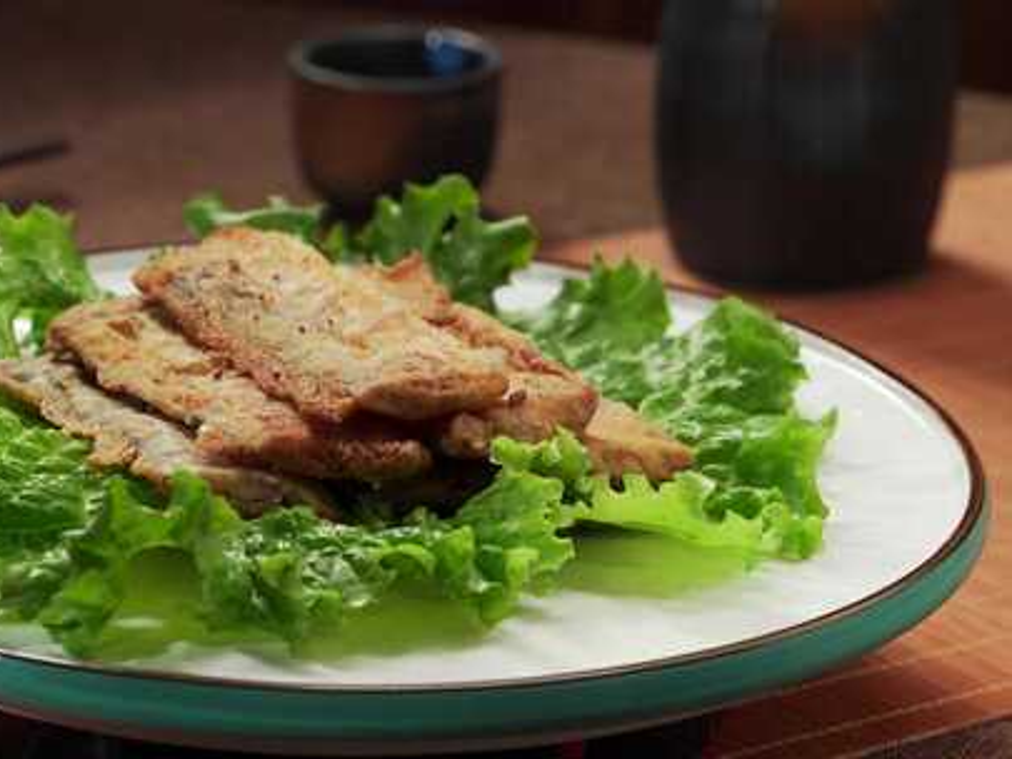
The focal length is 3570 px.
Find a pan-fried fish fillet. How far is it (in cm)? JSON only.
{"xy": [223, 398], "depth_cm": 63.9}
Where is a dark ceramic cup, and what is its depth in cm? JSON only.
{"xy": [393, 111], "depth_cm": 99.8}
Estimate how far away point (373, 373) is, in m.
0.623
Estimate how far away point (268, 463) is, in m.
0.622
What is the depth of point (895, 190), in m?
0.952
